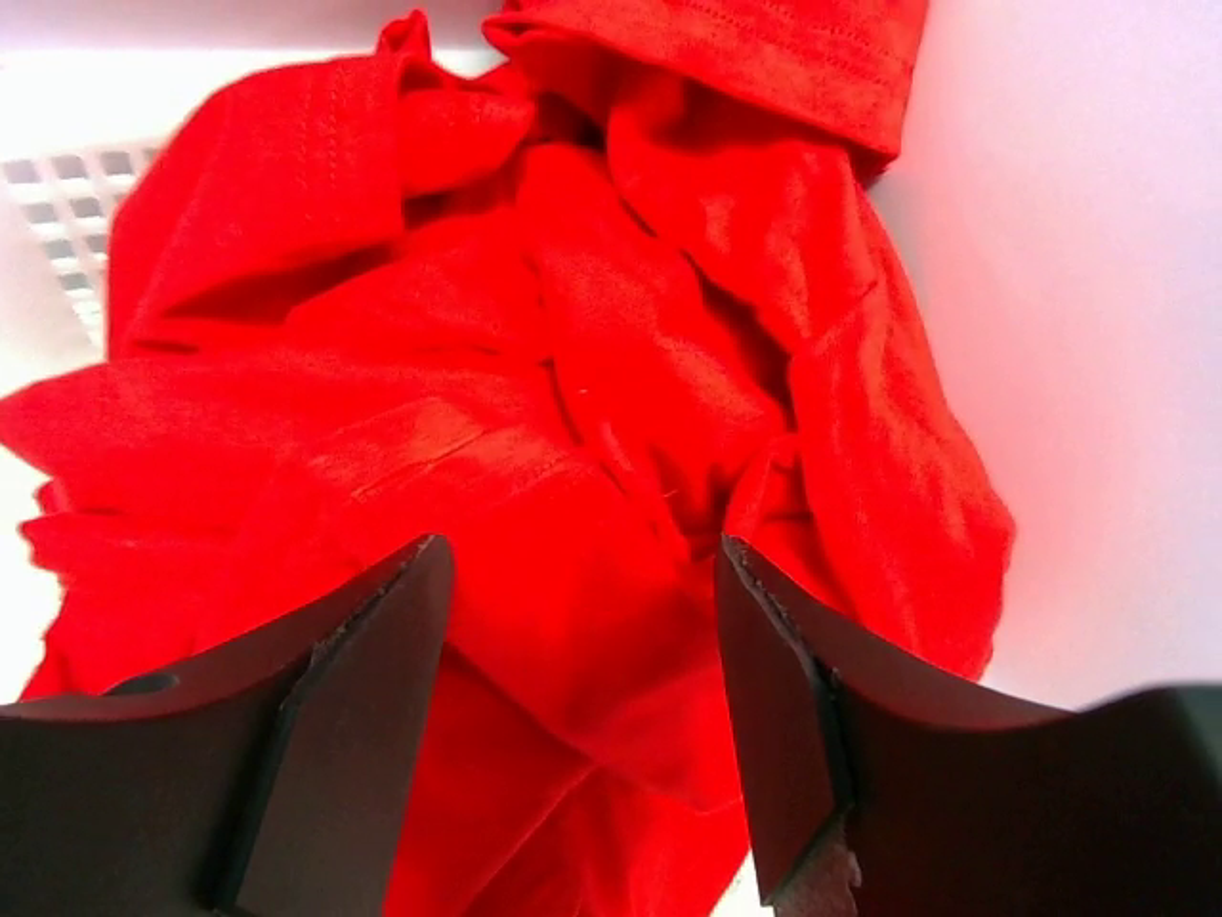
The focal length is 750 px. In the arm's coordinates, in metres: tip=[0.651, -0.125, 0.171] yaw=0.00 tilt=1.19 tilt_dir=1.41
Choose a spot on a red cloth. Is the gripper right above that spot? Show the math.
Red cloth: pixel (569, 314)
Where the gripper would land: (556, 563)
Gap right in the image ≈ 0.003 m
Gap up in the image ≈ 0.062 m
Image right, in the arm's axes = (cos(yaw), sin(yaw)) = (cos(0.00), sin(0.00)) = (1.000, 0.000)
Image up, in the arm's axes = (-sin(yaw), cos(yaw)) = (0.000, 1.000)
Move = gap right × image right + gap up × image up = 0.003 × (1.000, 0.000) + 0.062 × (0.000, 1.000) = (0.003, 0.062) m
Goal = tip + move = (0.651, -0.125) + (0.003, 0.062) = (0.654, -0.063) m
Distance to move = √(0.003² + 0.062²) = 0.062 m
Lined up (within 0.02 m)? 0.062 ≥ 0.02, so no
